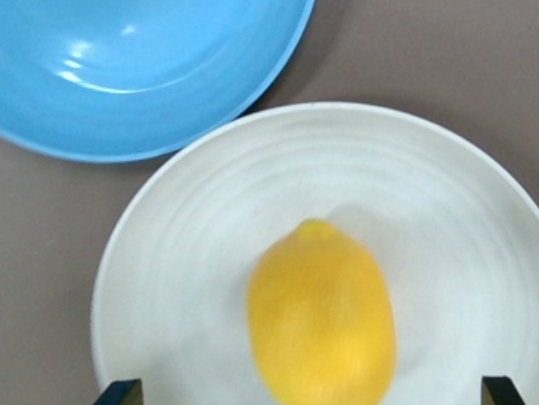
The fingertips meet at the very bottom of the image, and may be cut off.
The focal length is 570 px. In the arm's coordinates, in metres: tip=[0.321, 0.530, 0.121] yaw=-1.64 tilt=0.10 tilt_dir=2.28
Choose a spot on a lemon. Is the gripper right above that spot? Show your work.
Lemon: pixel (322, 333)
Spot straight below the gripper: (331, 307)
Gap right in the image ≈ -0.003 m
Gap up in the image ≈ -0.008 m
Image right, in the arm's axes = (cos(yaw), sin(yaw)) = (cos(-1.64), sin(-1.64)) = (-0.069, -0.998)
Image up, in the arm's axes = (-sin(yaw), cos(yaw)) = (0.998, -0.069)
Move = gap right * image right + gap up * image up = -0.003 * (-0.069, -0.998) + (-0.008) * (0.998, -0.069) = (-0.008, 0.004) m
Target = tip + move = (0.321, 0.530) + (-0.008, 0.004) = (0.313, 0.534) m
Length of the move = sqrt((-0.008)^2 + 0.004^2) = 0.009 m
Lined up (within 0.02 m)? 0.009 < 0.02, so yes
